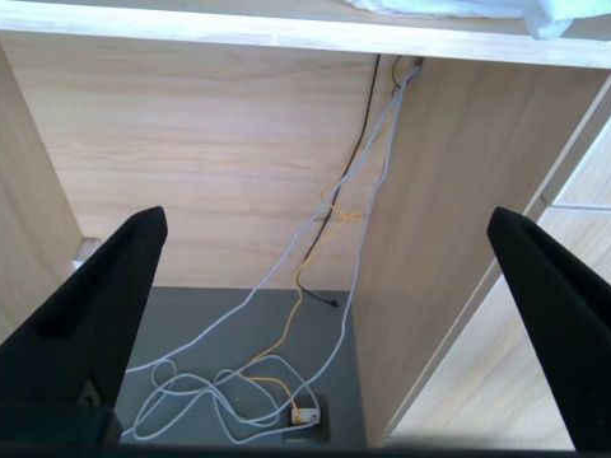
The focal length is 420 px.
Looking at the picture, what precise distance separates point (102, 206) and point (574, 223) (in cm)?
97.3

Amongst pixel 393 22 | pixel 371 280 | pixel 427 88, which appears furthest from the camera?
pixel 371 280

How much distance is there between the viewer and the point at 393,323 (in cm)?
83.6

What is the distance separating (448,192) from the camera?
0.61 metres

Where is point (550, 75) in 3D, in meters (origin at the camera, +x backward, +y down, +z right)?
(-0.405, -0.144, 0.230)

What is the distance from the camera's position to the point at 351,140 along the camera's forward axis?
0.91 meters

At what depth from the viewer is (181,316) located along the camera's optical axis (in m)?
1.18

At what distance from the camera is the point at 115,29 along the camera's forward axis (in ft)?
0.90

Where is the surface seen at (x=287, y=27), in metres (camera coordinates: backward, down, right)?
(-0.273, -0.128, -0.012)

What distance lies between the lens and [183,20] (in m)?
0.27

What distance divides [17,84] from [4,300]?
41.5 cm

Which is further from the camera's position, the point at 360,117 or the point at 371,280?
the point at 371,280

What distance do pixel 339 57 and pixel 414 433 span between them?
71.7 cm

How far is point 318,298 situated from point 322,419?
13.18 inches

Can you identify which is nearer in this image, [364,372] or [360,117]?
[360,117]

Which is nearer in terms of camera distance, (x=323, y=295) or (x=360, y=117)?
(x=360, y=117)

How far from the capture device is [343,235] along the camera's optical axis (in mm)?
1102

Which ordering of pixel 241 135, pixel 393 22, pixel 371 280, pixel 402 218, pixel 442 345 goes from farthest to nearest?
pixel 371 280, pixel 241 135, pixel 402 218, pixel 442 345, pixel 393 22

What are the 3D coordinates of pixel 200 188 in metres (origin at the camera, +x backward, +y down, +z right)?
(-0.999, -0.092, -0.247)

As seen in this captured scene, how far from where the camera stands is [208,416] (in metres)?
1.02

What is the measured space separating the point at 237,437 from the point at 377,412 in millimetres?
339

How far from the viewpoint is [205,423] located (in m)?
1.01

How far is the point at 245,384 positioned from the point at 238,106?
67.8 centimetres
